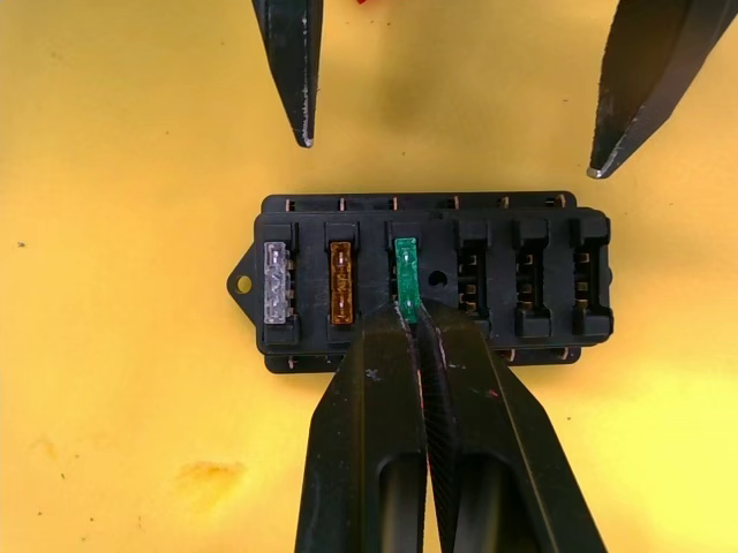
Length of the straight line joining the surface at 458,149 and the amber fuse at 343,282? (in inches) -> Around 2.3 in, point to point.
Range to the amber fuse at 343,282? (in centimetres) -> About 11.3 cm from the camera.
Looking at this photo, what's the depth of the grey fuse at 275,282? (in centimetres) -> 11.1 cm, roughly.
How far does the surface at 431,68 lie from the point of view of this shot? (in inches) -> It's 5.5 in away.
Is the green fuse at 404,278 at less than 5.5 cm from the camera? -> No
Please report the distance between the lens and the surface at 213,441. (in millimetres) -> Its depth is about 131 mm.
